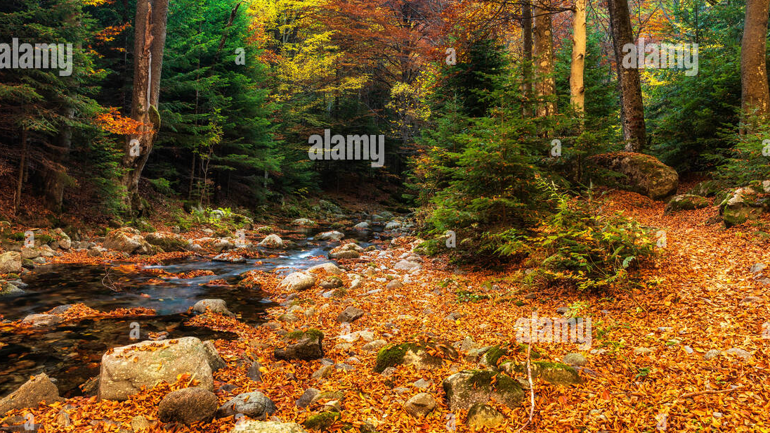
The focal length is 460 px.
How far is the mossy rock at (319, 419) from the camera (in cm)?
292.2
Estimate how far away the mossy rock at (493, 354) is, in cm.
348.4
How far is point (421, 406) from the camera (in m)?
3.086
